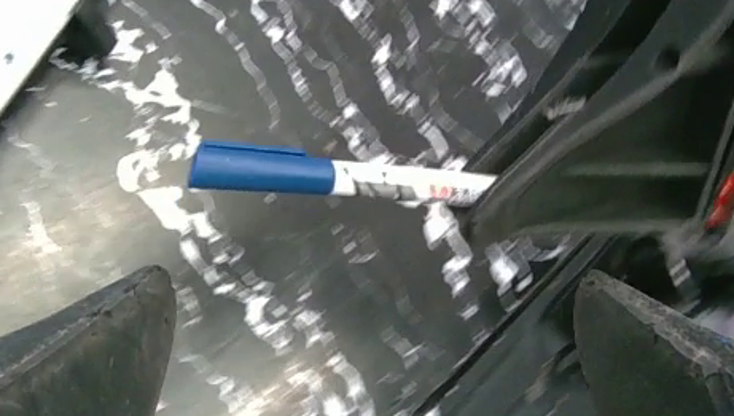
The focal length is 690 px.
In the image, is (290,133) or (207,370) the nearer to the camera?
(207,370)

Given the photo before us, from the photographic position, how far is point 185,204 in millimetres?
382

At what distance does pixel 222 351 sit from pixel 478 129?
0.835 ft

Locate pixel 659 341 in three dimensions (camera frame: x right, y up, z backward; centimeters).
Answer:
(4.5, -2.0, -10.4)

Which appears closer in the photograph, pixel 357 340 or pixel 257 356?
pixel 257 356

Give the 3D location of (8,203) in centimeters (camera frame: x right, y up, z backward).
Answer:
(-17.4, 0.2, -33.7)

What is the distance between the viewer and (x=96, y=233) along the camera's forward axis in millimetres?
354

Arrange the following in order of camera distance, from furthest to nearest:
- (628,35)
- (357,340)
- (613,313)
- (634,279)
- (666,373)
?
(634,279) → (357,340) → (628,35) → (613,313) → (666,373)

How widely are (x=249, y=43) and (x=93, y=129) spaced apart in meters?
0.114

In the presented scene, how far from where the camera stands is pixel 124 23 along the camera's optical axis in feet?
1.292

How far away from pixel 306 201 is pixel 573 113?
23.3 centimetres

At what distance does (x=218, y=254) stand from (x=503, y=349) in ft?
0.682

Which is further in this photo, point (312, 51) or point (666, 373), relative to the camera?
point (312, 51)

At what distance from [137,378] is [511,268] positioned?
15.32 inches

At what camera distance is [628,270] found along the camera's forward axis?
515 mm

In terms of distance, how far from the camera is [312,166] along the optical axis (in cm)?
19.3

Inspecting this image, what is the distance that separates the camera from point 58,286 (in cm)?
33.7

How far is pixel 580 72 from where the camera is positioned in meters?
0.222

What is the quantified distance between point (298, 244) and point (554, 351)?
0.690ft

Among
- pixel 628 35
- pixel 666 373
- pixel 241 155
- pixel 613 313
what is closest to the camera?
pixel 666 373

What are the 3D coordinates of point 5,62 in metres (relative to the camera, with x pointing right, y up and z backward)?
(-0.167, 0.067, -0.319)

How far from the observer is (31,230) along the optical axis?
33.8 cm

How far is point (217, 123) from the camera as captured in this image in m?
0.406
